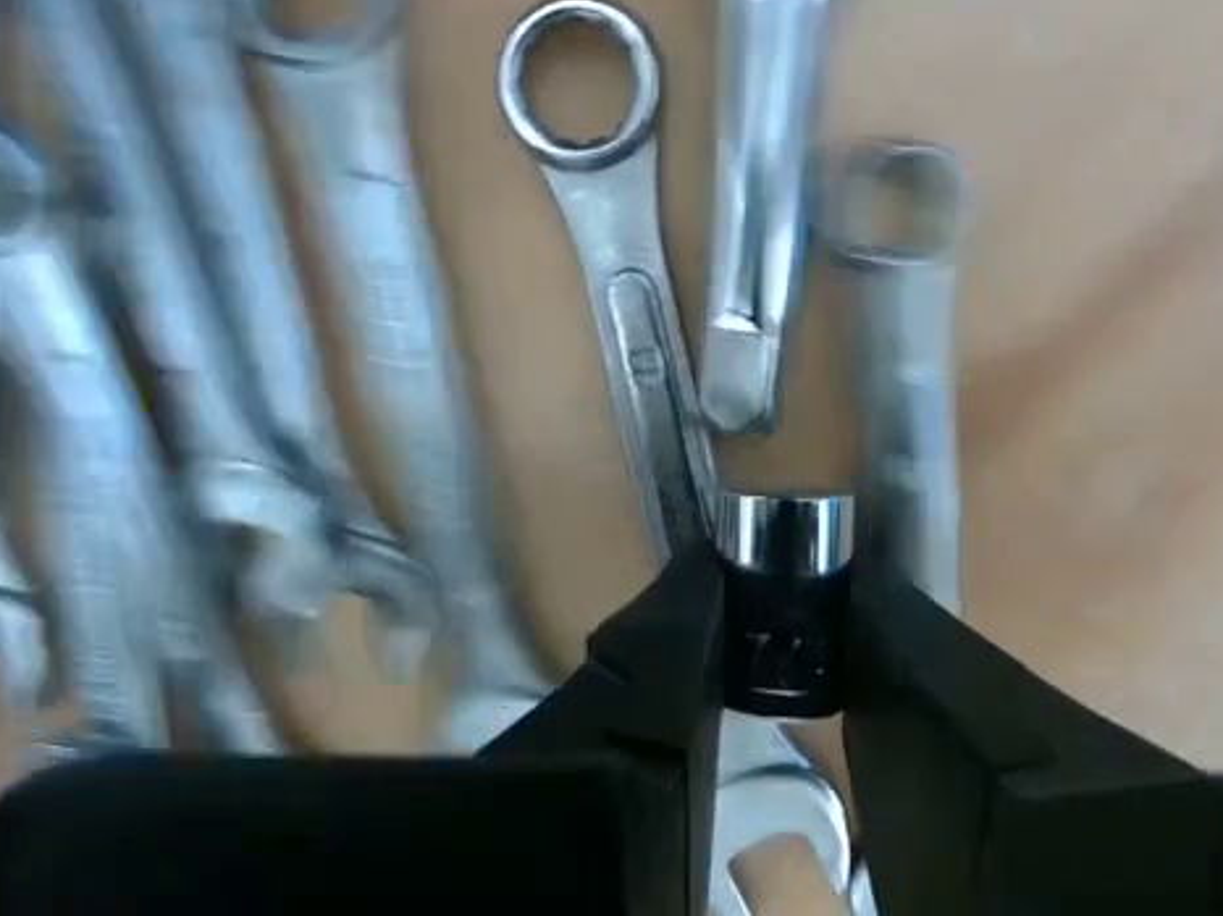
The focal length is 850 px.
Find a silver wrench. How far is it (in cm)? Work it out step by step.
Location: (780, 61)
Edges: (717, 199), (804, 203)
Size in the image = √((804 − 717)² + (203 − 199)²) = 87 px
Real size ≈ 1.0 cm
Depth = focal length × real size / size in the image = 850 × 1.0 / 87 = 9.8 cm
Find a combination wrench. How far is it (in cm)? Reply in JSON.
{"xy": [140, 625], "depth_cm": 11.3}
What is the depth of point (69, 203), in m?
0.102
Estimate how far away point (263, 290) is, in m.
0.103
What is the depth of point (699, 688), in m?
0.071
